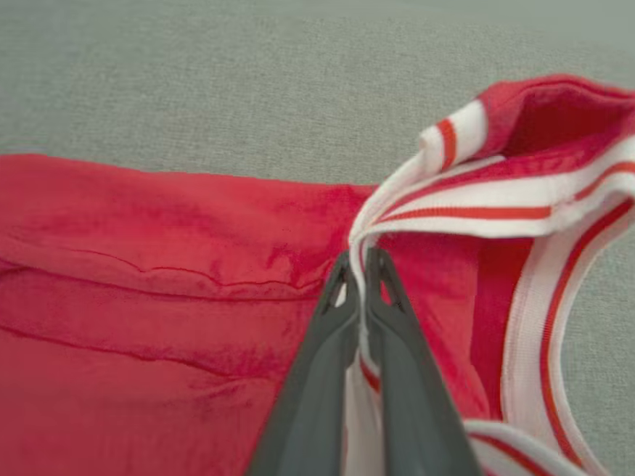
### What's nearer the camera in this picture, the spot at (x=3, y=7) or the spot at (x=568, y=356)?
spot at (x=568, y=356)

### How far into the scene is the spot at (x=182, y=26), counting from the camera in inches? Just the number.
10.2

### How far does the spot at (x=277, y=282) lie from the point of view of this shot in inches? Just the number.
7.0

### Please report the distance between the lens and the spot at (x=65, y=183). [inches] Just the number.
7.3

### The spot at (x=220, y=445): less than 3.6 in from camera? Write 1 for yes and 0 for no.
0

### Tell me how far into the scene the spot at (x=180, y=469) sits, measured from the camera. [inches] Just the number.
6.1

